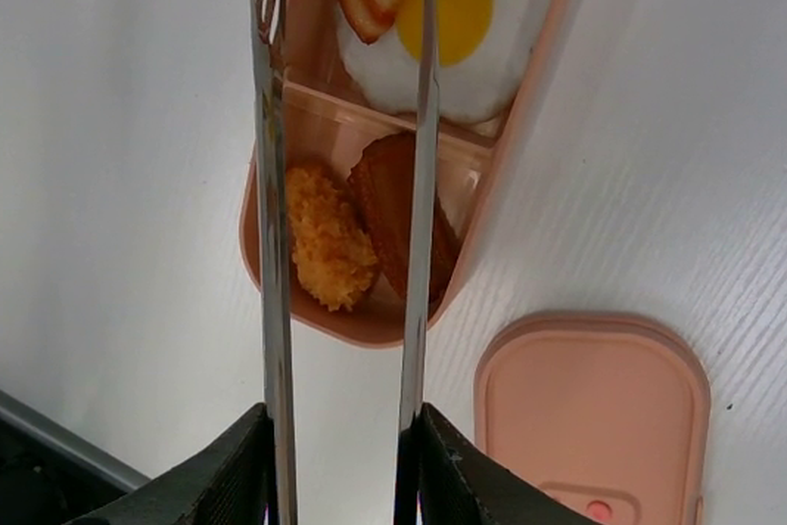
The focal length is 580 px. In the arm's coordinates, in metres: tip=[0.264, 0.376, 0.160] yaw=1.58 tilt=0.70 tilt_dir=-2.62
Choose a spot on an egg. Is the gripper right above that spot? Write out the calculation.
Egg: at (492, 14)
Going straight down, the gripper lands at: (445, 312)
Gap right in the picture ≈ 0.010 m
Gap up in the picture ≈ 0.121 m
Picture right, in the arm's axes = (cos(yaw), sin(yaw)) = (cos(1.58), sin(1.58)) = (-0.009, 1.000)
Picture up, in the arm's axes = (-sin(yaw), cos(yaw)) = (-1.000, -0.009)
Move = gap right * picture right + gap up * picture up = 0.010 * (-0.009, 1.000) + 0.121 * (-1.000, -0.009) = (-0.121, 0.009) m
New position = tip + move = (0.264, 0.376) + (-0.121, 0.009) = (0.143, 0.385) m
Length of the move = sqrt((-0.121)^2 + 0.009^2) = 0.121 m
Lined up (within 0.02 m)? 0.121 >= 0.02, so no
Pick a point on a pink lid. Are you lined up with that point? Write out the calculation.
Pink lid: at (594, 401)
Going straight down, the gripper lands at: (445, 312)
Gap right in the picture ≈ 0.066 m
Gap up in the picture ≈ -0.041 m
Picture right, in the arm's axes = (cos(yaw), sin(yaw)) = (cos(1.58), sin(1.58)) = (-0.009, 1.000)
Picture up, in the arm's axes = (-sin(yaw), cos(yaw)) = (-1.000, -0.009)
Move = gap right * picture right + gap up * picture up = 0.066 * (-0.009, 1.000) + (-0.041) * (-1.000, -0.009) = (0.040, 0.066) m
New position = tip + move = (0.264, 0.376) + (0.040, 0.066) = (0.304, 0.442) m
Length of the move = sqrt(0.040^2 + 0.066^2) = 0.077 m
Lined up (within 0.02 m)? 0.077 >= 0.02, so no
